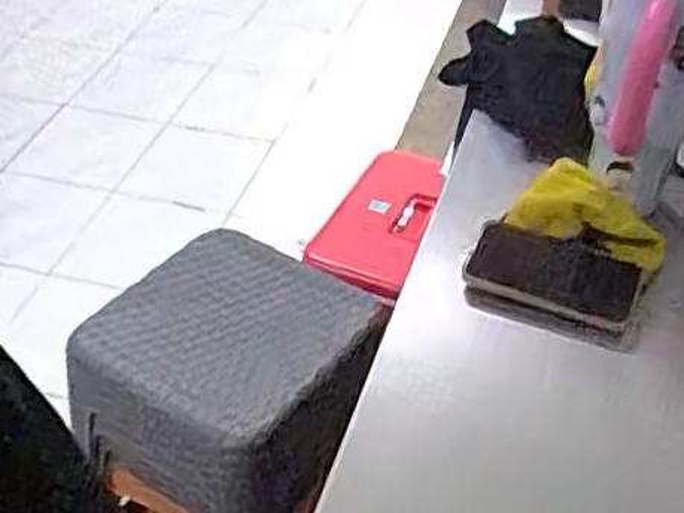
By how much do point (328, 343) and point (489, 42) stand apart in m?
0.39

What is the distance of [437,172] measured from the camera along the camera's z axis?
1.71 m

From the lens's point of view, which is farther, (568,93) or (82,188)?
(82,188)

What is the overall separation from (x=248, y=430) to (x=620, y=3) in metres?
0.58

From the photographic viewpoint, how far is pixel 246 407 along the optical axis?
104.0 cm

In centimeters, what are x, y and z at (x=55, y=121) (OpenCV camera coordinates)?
(-81.8, -38.6, 274.8)

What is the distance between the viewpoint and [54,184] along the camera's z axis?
8.241 ft

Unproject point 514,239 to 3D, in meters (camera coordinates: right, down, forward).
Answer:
(0.156, -0.015, 0.847)

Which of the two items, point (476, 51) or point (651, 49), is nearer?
point (651, 49)

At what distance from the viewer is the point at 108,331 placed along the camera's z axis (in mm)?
1091

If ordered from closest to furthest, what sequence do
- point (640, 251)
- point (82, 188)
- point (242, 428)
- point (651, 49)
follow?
1. point (651, 49)
2. point (640, 251)
3. point (242, 428)
4. point (82, 188)

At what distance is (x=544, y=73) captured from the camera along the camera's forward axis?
1.04 meters

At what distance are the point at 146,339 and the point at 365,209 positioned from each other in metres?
0.71

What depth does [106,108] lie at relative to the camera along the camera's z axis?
9.124ft

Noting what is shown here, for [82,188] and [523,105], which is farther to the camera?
[82,188]

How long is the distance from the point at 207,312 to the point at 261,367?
0.343 ft

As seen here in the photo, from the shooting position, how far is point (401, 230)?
1657 millimetres

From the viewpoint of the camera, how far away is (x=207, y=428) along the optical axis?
1.04 m

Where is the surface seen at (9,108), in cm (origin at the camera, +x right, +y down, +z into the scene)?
(-96.4, -43.0, 279.4)

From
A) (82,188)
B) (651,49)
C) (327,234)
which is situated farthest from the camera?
(82,188)

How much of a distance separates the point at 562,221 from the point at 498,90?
26.7 cm

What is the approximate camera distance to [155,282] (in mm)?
1157

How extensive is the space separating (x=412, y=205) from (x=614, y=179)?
2.610 feet
